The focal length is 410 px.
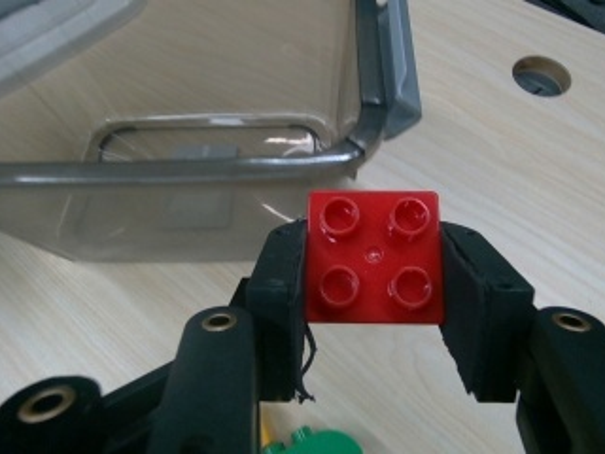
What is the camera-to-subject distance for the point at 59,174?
0.529ft

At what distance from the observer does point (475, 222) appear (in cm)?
28.0

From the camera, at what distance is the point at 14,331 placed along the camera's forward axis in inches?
10.81

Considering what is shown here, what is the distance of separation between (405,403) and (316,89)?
225 mm

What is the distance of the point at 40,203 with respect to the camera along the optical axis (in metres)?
0.19

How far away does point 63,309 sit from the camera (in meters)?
0.28

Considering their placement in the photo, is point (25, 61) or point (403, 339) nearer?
point (403, 339)

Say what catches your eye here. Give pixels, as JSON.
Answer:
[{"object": "green brick", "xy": [314, 443]}]

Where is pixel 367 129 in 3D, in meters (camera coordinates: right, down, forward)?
(0.026, -0.038, 0.161)

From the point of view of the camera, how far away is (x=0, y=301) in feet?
0.94

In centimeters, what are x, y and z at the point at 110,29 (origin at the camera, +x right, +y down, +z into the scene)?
(-12.6, -13.1, 28.2)

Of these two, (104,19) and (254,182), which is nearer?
(254,182)

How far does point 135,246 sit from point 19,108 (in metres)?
0.13

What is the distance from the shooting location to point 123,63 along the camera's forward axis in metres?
0.31

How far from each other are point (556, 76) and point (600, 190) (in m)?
0.13

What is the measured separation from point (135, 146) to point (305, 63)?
5.86 inches

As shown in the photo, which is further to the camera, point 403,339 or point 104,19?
point 104,19

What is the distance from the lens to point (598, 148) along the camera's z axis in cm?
30.1
